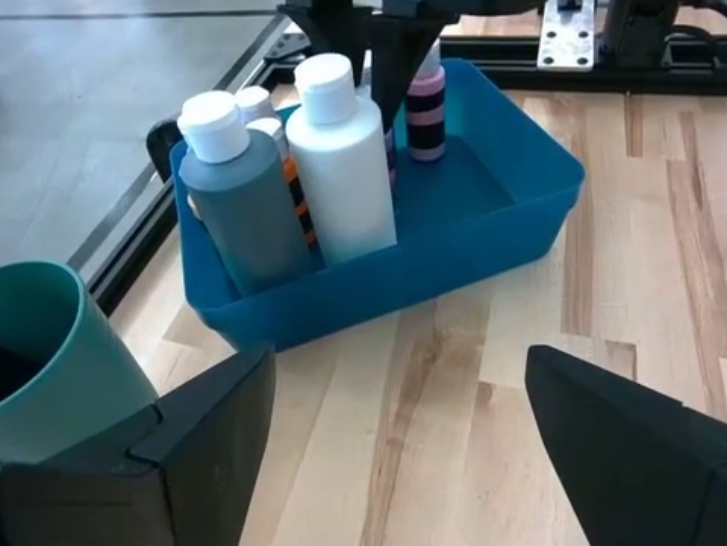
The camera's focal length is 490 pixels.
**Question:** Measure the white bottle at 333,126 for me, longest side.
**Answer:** 0.113 m

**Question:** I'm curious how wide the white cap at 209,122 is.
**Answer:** 0.025 m

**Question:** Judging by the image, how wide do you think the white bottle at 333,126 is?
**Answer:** 0.045 m

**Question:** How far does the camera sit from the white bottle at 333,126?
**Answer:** 0.238 m

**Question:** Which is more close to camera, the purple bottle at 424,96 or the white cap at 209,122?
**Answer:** the white cap

